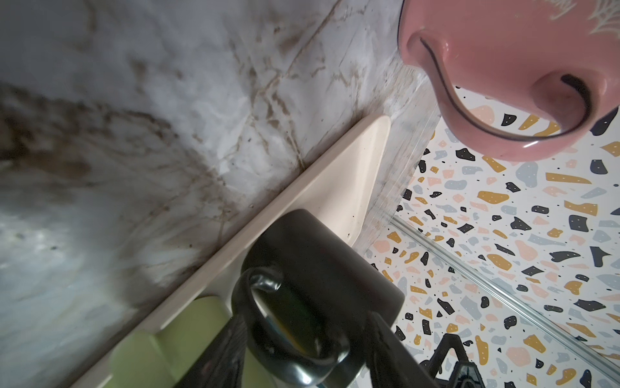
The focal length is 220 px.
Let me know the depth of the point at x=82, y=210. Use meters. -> 0.070 meters
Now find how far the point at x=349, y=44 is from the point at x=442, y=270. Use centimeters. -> 90.2 centimeters
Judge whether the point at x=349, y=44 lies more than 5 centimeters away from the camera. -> Yes
